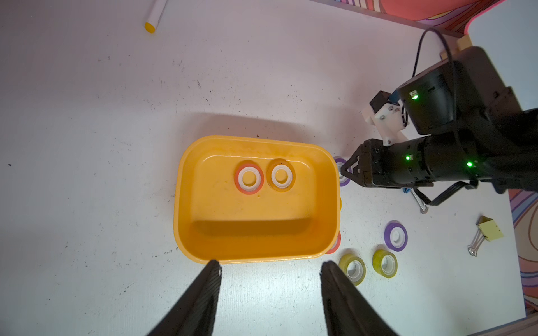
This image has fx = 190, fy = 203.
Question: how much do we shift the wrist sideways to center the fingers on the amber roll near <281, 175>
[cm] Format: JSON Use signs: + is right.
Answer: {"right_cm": 2.2}

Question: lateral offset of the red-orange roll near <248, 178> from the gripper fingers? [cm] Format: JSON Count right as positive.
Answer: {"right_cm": -3.6}

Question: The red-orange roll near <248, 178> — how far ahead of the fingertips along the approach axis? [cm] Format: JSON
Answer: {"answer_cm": 22.7}

